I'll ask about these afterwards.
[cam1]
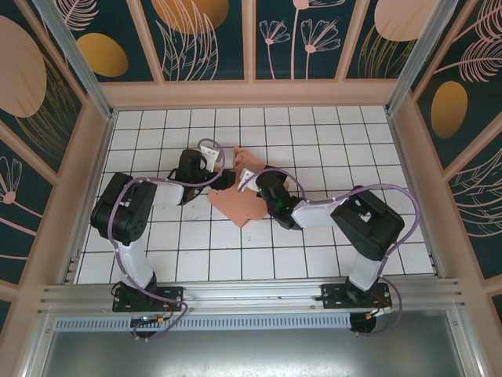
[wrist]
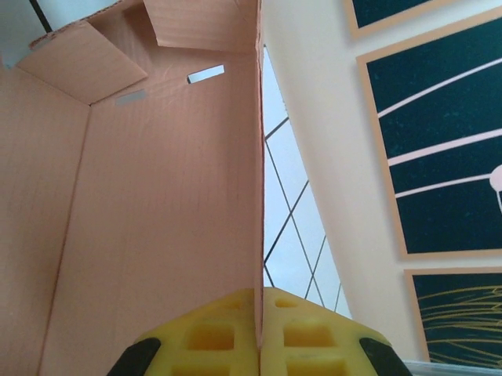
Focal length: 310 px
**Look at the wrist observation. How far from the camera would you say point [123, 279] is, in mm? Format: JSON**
{"value_mm": 137}

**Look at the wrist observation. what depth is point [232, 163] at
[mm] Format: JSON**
{"value_mm": 141}

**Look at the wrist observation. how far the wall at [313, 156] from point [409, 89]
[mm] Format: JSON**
{"value_mm": 158}

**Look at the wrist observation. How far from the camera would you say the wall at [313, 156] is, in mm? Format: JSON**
{"value_mm": 482}

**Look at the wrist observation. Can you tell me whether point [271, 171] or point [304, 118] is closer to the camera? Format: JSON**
{"value": "point [271, 171]"}

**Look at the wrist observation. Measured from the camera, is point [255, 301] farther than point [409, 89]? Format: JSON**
{"value": false}

